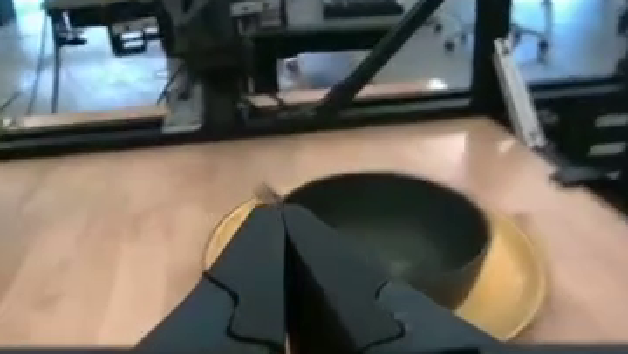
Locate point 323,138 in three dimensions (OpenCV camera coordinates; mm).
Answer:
(10, -51, 751)

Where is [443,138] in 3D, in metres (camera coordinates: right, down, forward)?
(0.160, -0.050, 0.739)

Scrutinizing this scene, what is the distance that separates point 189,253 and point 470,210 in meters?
0.250

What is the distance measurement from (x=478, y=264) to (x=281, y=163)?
357 mm

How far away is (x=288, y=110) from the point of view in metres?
0.778

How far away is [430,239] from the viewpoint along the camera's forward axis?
1.482 feet

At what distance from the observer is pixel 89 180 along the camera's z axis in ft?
2.156

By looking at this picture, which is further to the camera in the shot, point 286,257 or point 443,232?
point 443,232

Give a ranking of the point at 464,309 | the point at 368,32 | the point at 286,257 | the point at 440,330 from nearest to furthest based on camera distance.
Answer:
1. the point at 440,330
2. the point at 286,257
3. the point at 464,309
4. the point at 368,32

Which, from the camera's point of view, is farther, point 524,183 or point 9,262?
point 524,183

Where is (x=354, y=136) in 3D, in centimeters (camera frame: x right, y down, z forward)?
(5.1, -5.3, 74.8)

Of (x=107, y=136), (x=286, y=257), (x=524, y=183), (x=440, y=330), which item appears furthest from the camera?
(x=107, y=136)

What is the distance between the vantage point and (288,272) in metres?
0.085

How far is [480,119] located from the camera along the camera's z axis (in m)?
0.788

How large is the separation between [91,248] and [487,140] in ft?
1.587

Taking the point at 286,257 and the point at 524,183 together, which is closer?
the point at 286,257

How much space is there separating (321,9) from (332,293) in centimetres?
114.4

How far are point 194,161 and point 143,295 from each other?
25.8 cm

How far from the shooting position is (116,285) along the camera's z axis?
1.567 feet

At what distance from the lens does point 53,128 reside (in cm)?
77.0

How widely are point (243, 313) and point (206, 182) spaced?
0.591 m

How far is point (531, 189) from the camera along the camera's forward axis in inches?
24.11

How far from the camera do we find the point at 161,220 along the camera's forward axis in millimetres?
571
